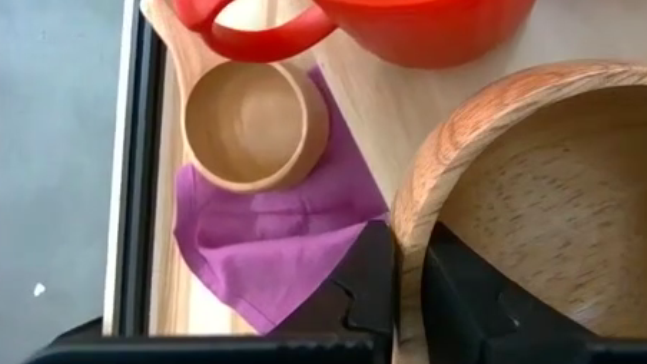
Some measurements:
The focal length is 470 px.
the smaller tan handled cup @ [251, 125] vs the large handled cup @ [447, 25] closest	The large handled cup
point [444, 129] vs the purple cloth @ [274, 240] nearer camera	Point [444, 129]
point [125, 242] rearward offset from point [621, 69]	31 centimeters
